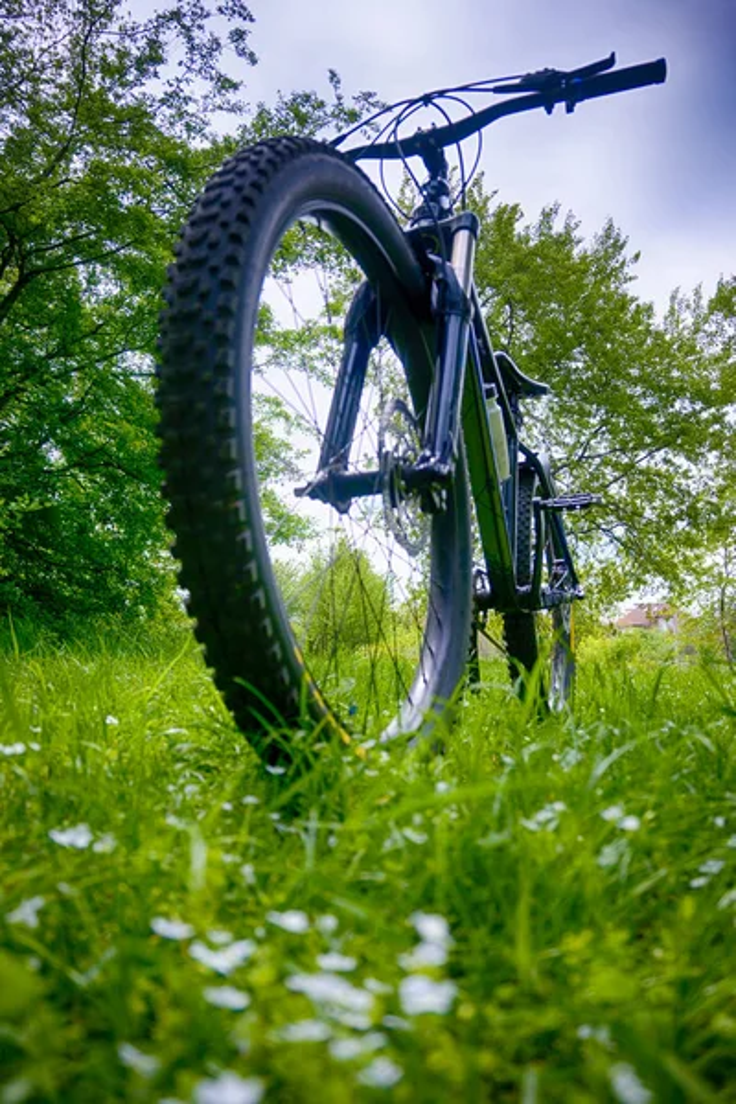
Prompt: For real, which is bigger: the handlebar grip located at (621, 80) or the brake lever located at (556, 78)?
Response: the brake lever

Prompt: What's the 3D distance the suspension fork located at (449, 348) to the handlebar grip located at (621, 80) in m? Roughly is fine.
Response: 0.6 m

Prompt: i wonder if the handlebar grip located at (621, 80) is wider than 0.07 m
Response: no

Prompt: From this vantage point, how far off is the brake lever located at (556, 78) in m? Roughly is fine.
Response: 1.4 m

